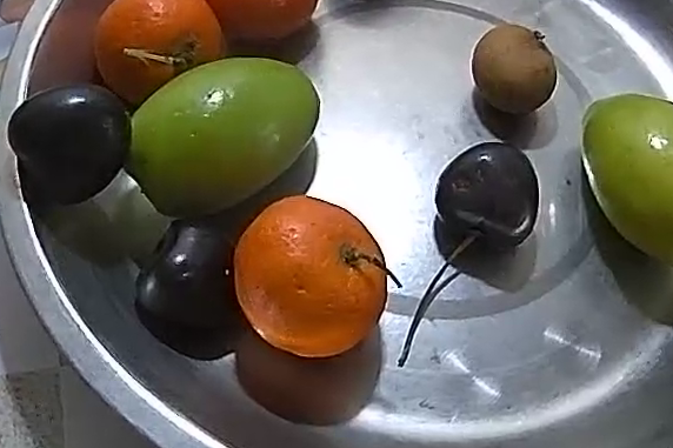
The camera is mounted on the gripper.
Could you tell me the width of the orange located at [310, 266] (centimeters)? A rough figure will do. 3 cm
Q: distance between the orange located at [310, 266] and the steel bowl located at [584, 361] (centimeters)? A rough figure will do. 8 cm
